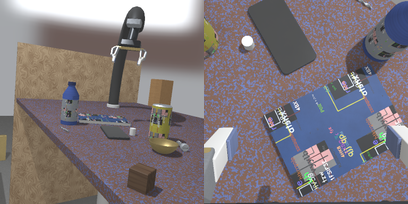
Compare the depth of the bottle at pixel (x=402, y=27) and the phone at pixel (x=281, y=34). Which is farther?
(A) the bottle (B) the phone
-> B
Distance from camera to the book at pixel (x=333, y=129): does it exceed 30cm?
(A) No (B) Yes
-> B
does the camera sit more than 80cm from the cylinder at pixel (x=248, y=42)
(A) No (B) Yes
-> A
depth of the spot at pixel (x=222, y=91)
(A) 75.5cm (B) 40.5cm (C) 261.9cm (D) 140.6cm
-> B
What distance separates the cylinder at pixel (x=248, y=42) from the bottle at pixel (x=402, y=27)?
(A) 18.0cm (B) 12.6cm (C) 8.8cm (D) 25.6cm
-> D
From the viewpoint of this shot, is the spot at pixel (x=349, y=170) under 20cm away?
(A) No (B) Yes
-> A
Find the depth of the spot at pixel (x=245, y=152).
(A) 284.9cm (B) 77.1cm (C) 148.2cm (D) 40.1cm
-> D
